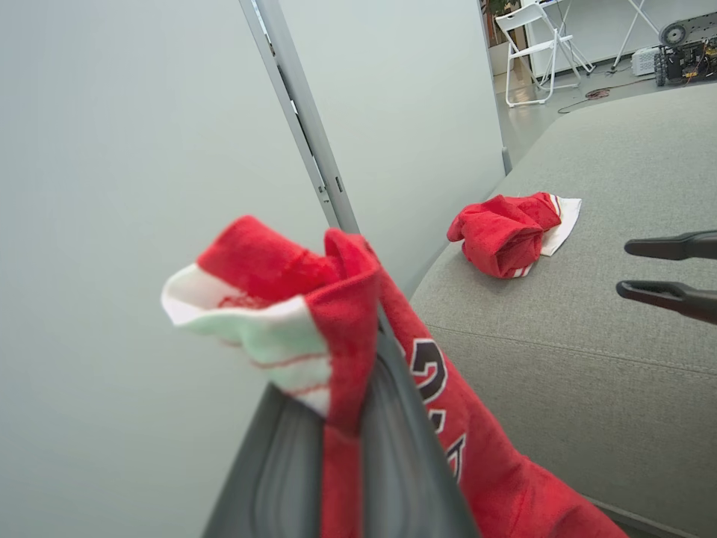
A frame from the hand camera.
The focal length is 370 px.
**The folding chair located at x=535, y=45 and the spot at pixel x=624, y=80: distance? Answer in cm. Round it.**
77cm.

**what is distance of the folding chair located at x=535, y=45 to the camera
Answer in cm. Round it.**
313cm.

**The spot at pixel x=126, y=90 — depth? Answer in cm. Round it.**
45cm.

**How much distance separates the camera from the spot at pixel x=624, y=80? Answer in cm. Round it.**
284cm.

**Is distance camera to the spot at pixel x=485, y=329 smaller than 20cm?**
No.

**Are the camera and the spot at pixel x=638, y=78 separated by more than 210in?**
No.

